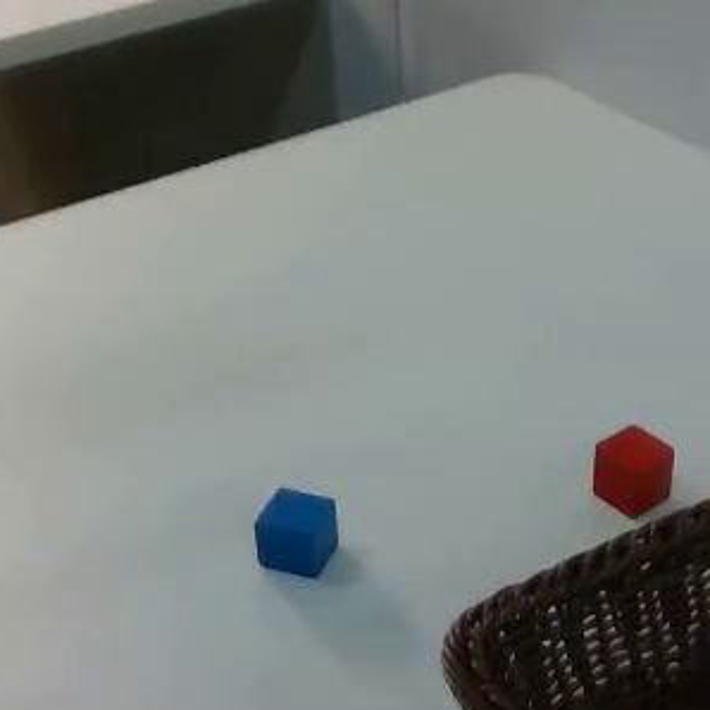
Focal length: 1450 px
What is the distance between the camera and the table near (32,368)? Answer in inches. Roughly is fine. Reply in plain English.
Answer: Along the camera's viewing axis, the table near (32,368) is 33in out.
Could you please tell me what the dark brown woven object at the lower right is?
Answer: It appears to be a wicker-style basket.
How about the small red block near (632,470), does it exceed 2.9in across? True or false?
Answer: false
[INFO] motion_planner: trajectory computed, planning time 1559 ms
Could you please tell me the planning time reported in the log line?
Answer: 1559 ms
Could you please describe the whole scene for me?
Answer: A blue cube and a red cube rest on a pale table with a rounded corner. Part of a dark brown woven basket is visible at the lower right. Behind the table are a dark area and a plain, light greyish surface.
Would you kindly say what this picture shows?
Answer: It shows two coloured cubes on a light tabletop, with part of a dark woven basket in the corner of the view.
